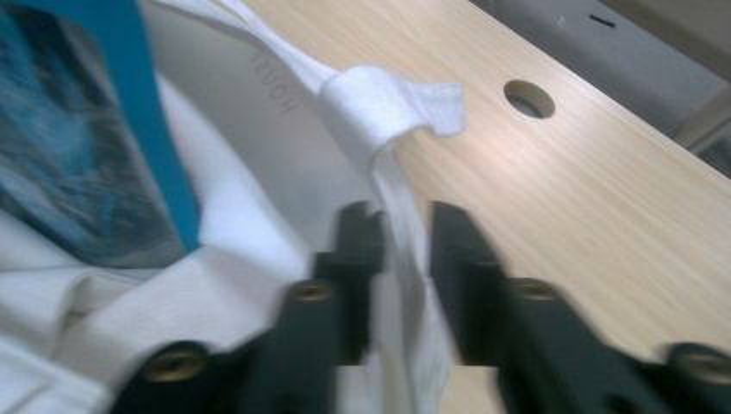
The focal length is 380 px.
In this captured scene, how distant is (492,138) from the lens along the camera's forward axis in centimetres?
30.7

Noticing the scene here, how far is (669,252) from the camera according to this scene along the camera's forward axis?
280mm

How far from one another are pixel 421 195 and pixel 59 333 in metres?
0.211

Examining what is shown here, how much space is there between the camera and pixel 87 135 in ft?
0.628

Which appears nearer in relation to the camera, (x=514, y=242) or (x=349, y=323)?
(x=349, y=323)

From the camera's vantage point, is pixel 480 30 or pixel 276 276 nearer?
pixel 276 276

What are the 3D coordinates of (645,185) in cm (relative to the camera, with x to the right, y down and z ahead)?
(23.9, -1.8, 31.6)

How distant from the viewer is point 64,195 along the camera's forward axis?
0.196 m

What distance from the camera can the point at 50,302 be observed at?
0.574ft

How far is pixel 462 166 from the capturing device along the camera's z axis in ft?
0.930

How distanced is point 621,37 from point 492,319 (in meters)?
2.700

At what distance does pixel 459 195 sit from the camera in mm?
268

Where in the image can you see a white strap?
(400, 199)

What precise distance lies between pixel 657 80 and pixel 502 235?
2338 mm

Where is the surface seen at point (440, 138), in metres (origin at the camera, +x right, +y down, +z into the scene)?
(0.059, -0.053, 0.294)

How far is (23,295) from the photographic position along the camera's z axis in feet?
0.572

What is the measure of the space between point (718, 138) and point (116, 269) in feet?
6.446

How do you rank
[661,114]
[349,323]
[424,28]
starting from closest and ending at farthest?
[349,323], [424,28], [661,114]

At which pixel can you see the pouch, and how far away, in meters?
(69, 147), 0.192 meters
